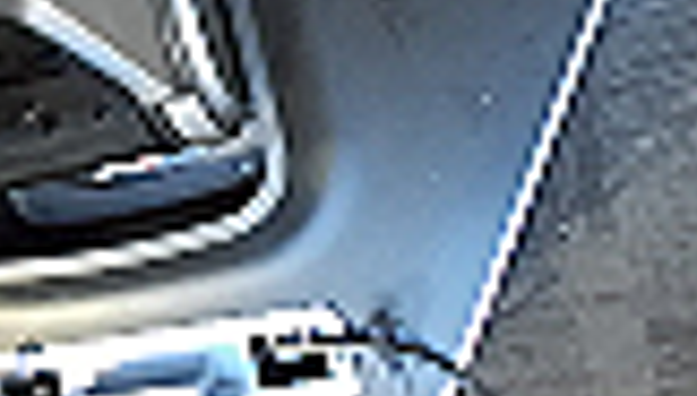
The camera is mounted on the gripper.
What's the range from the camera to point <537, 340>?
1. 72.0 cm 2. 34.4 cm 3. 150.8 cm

1.

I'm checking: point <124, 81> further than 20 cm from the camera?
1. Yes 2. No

1.

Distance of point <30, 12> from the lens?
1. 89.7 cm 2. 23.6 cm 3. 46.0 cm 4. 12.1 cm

2.

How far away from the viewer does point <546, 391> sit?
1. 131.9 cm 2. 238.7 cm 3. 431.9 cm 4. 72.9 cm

4.

